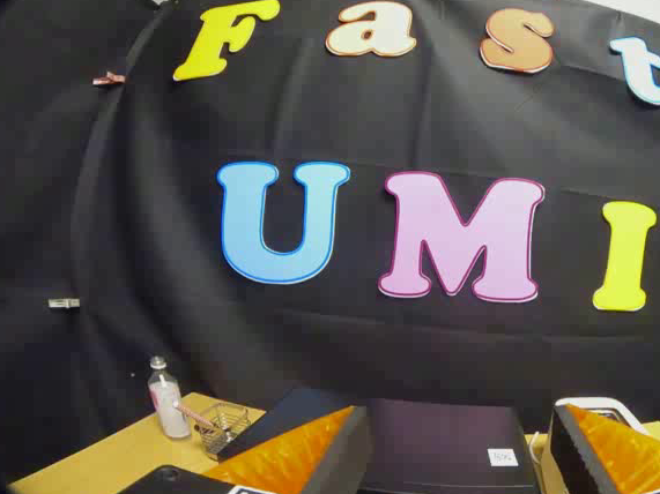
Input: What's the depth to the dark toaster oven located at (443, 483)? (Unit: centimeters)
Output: 26.9 centimeters.
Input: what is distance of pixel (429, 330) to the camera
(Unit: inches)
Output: Roughly 30.4 inches from the viewpoint.
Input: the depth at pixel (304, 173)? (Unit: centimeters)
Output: About 85.3 centimeters from the camera.
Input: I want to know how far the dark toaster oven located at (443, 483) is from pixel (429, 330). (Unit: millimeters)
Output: I get 521 millimeters.
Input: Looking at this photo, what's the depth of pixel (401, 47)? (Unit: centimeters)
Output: Roughly 81.7 centimeters.
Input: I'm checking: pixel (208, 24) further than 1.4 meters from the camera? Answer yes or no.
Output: No
